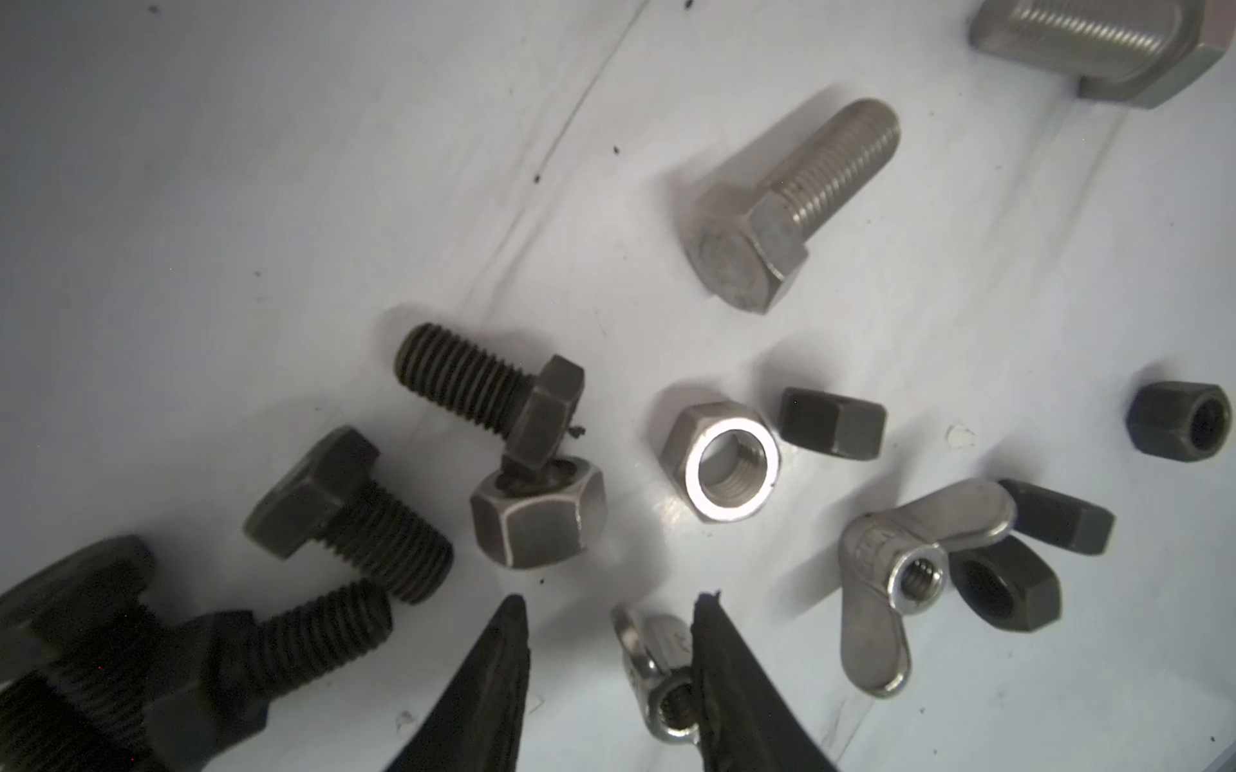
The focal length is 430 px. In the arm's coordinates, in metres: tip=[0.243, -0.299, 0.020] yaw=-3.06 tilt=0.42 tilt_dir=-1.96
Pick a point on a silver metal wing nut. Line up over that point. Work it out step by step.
Silver metal wing nut: at (895, 548)
Spot straight below the gripper: (597, 591)
Error right in the picture ≈ 0.073 m
Error up in the picture ≈ 0.009 m
Picture right, in the arm's axes = (cos(yaw), sin(yaw)) = (cos(-3.06), sin(-3.06)) = (-0.997, -0.082)
Picture up, in the arm's axes = (-sin(yaw), cos(yaw)) = (0.082, -0.997)
Move = error right × picture right + error up × picture up = 0.073 × (-0.997, -0.082) + 0.009 × (0.082, -0.997) = (-0.072, -0.015) m
New position = tip + move = (0.243, -0.299) + (-0.072, -0.015) = (0.171, -0.314) m
Distance to move = √((-0.072)² + (-0.015)²) = 0.074 m
Lined up before the move (within 0.02 m)? 0.074 ≥ 0.02, so no
